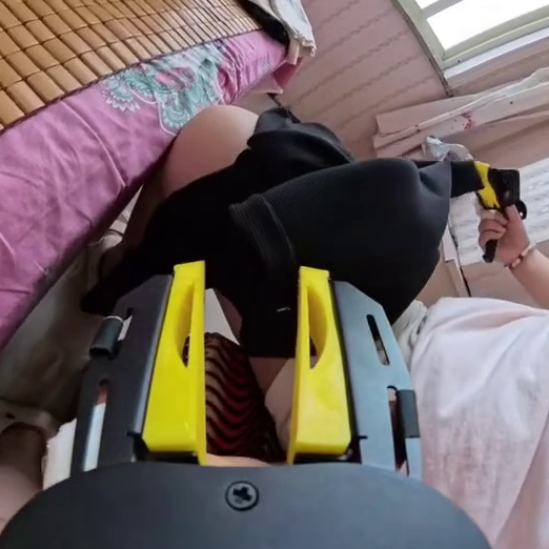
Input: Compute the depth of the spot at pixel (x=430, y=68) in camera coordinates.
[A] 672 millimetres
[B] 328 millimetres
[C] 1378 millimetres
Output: [C]
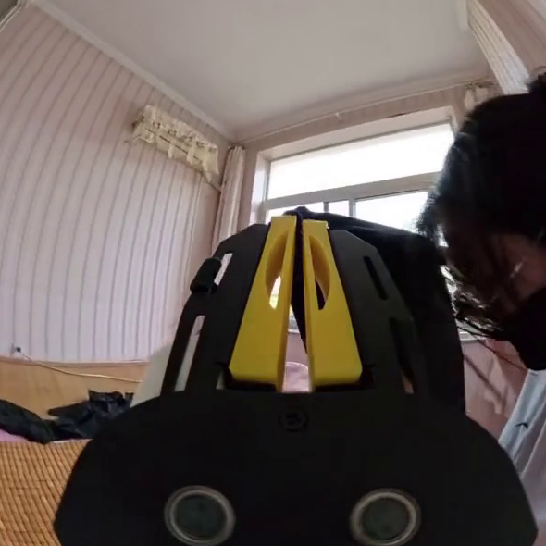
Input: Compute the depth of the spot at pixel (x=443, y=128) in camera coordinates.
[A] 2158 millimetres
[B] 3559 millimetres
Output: [A]
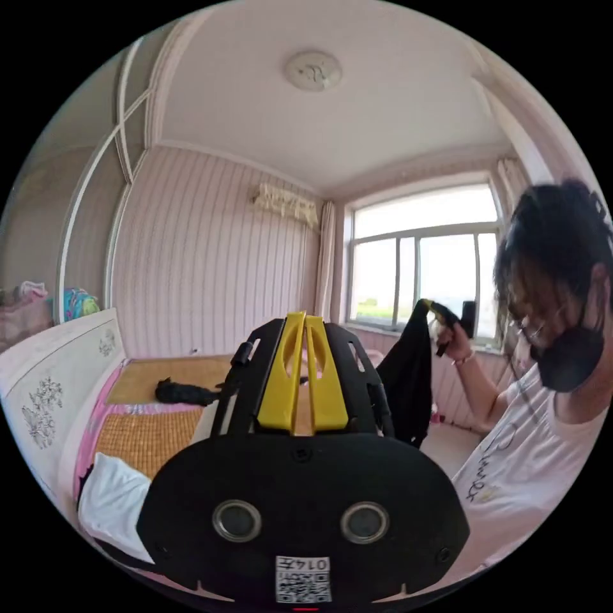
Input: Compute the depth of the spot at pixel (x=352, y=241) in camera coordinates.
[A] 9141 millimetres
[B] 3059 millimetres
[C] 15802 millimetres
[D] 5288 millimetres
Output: [B]
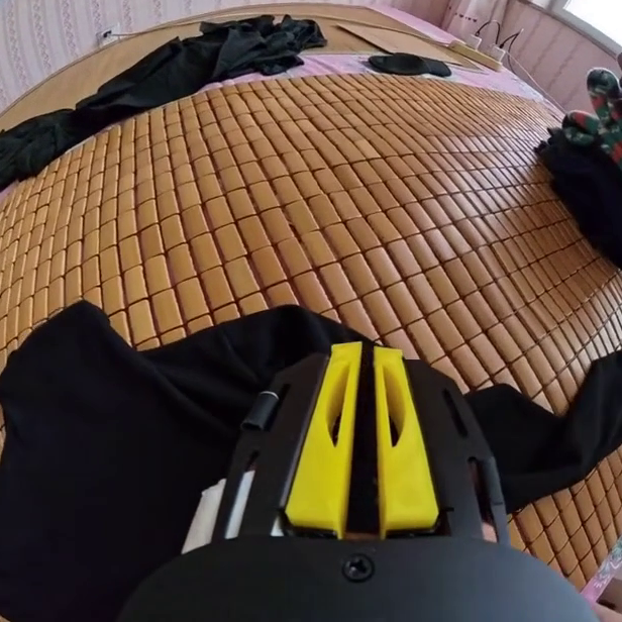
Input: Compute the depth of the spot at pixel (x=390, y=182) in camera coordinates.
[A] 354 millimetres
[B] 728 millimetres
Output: [A]
